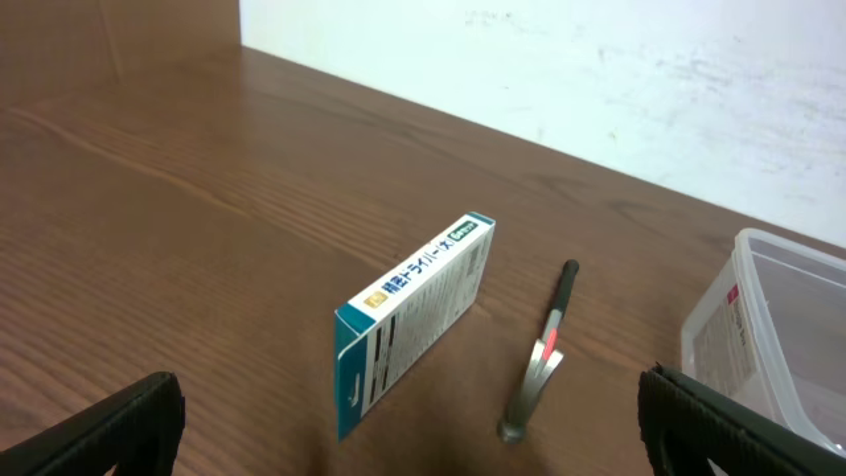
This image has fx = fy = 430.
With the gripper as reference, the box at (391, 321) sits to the left.
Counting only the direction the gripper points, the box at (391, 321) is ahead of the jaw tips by eleven centimetres.
